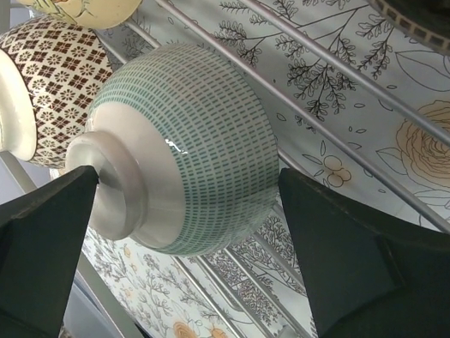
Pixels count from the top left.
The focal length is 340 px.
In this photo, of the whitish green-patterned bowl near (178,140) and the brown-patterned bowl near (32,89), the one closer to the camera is the whitish green-patterned bowl.
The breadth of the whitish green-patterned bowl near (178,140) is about 0.075 m.
